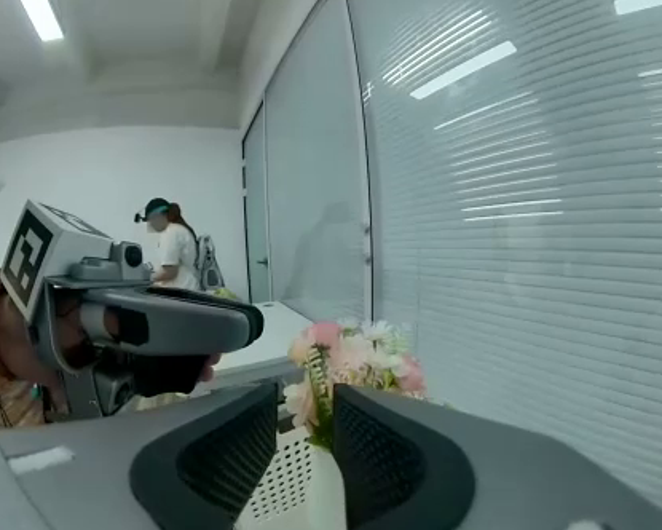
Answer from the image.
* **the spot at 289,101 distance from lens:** 1.3 m
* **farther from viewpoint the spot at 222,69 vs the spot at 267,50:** the spot at 222,69
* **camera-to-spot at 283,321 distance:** 1.3 m
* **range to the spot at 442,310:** 0.6 m
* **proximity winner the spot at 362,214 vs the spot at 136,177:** the spot at 362,214
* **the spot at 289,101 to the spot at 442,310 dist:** 1.4 m
